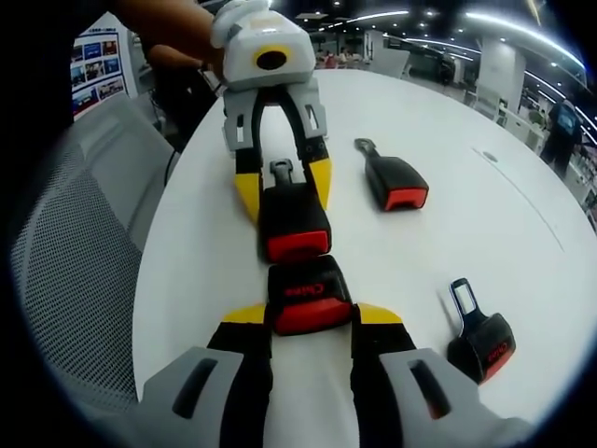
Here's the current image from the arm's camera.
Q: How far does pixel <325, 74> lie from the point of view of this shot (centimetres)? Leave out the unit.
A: 98.8
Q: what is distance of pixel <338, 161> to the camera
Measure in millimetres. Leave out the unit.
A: 259
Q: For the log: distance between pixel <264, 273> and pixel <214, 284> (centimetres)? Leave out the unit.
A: 4.5
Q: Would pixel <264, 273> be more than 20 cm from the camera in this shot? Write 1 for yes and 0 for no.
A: 0
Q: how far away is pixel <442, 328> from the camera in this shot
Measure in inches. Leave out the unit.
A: 4.1
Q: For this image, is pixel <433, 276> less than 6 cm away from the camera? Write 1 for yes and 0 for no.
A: 0
